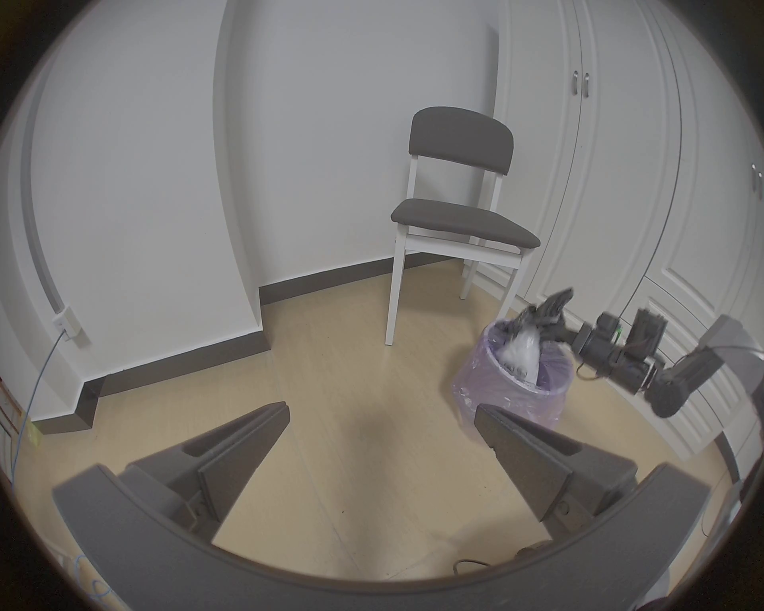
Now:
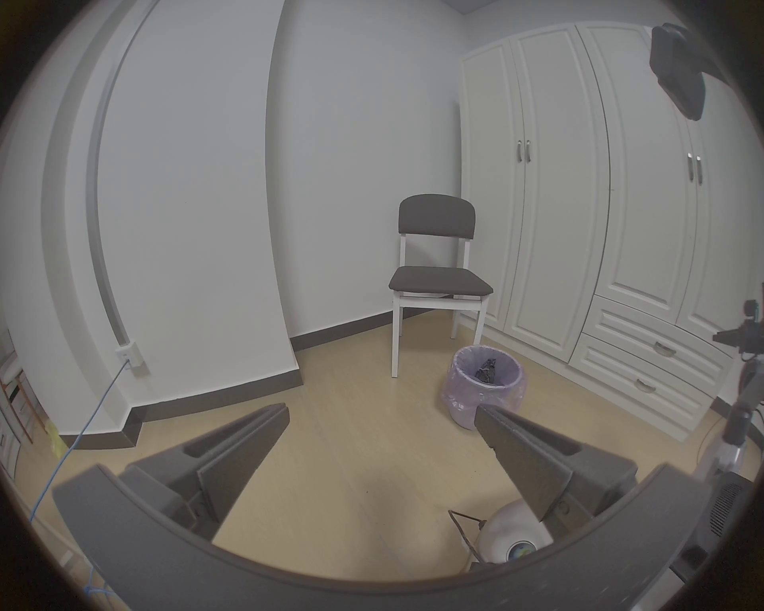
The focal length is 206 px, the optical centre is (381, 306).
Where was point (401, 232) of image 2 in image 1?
[413, 153]
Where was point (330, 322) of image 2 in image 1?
[312, 268]
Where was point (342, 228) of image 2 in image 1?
[332, 144]
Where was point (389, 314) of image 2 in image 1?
[389, 261]
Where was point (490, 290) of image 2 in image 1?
[536, 243]
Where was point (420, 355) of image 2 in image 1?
[423, 316]
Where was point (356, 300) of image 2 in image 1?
[347, 241]
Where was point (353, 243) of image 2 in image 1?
[346, 165]
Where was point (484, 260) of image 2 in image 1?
[514, 205]
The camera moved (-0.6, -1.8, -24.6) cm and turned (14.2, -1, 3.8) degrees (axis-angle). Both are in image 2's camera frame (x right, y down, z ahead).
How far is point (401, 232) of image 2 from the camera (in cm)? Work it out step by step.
Match in image 1: (413, 153)
Lens distortion: too large to triangulate
Estimated depth ≈ 99.3 cm
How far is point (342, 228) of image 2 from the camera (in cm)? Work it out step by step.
Match in image 1: (332, 144)
Lens distortion: too large to triangulate
Estimated depth ≈ 101.0 cm
